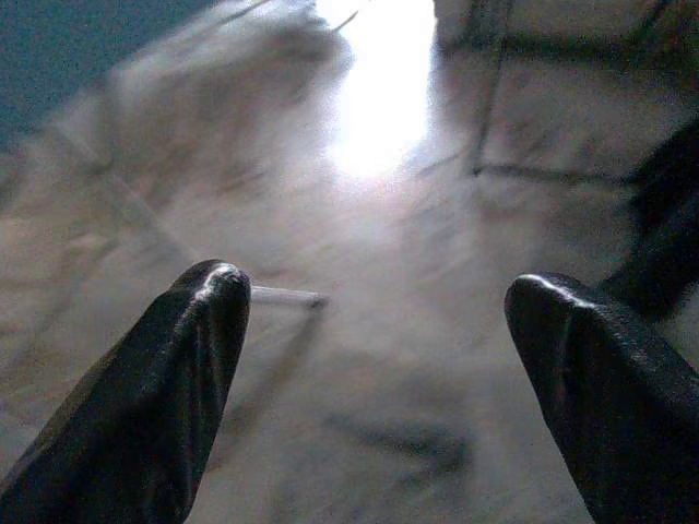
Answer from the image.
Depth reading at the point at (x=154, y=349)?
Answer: Looking through the camera, the point at (x=154, y=349) is about 6.3 centimetres away.
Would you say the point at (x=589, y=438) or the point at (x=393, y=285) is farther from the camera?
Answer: When the point at (x=589, y=438) and the point at (x=393, y=285) are compared by camera distance, the farther is the point at (x=393, y=285).
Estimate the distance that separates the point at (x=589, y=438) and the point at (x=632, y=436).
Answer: Measured in 3D, the distance from the point at (x=589, y=438) to the point at (x=632, y=436) is 1.0 centimetres.
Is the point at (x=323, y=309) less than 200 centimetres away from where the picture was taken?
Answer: Yes
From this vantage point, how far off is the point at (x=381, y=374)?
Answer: The distance from the camera to the point at (x=381, y=374) comes out to 84.1 centimetres.
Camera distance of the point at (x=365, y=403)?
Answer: The point at (x=365, y=403) sits 81.3 centimetres from the camera.
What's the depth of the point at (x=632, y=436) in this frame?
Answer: From where the picture was taken, the point at (x=632, y=436) is about 6.3 centimetres away.
